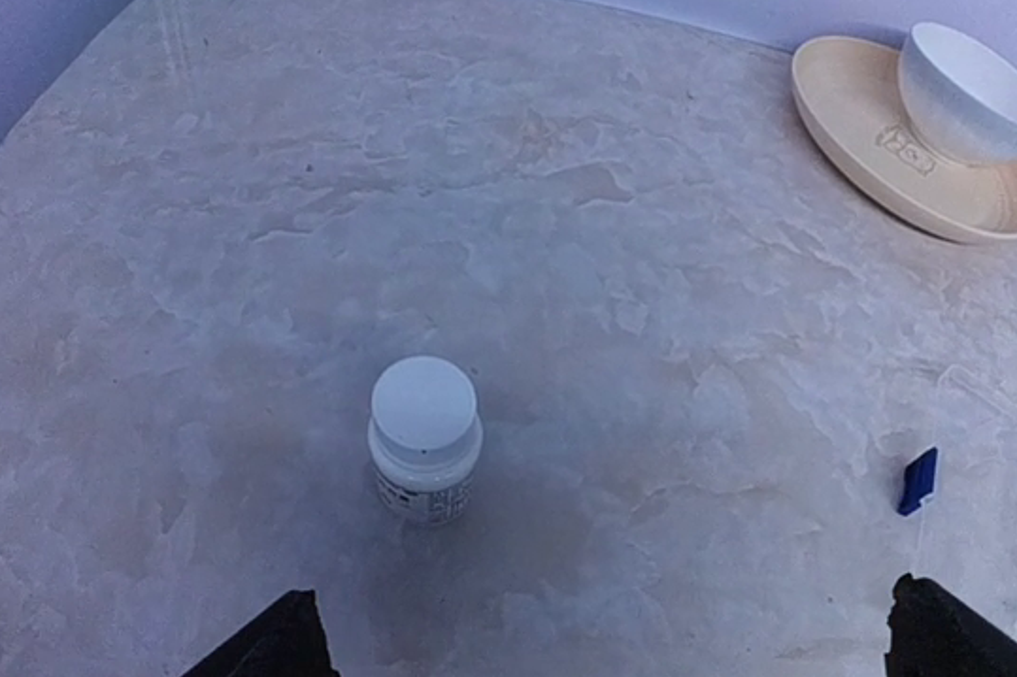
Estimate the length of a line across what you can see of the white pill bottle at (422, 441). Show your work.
True span ≈ 3.2 cm
Endpoints: (368, 441), (482, 441)
Apparent span = 482 - 368 = 114 px
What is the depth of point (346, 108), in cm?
32.2
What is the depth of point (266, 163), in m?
0.287
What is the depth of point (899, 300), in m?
0.324
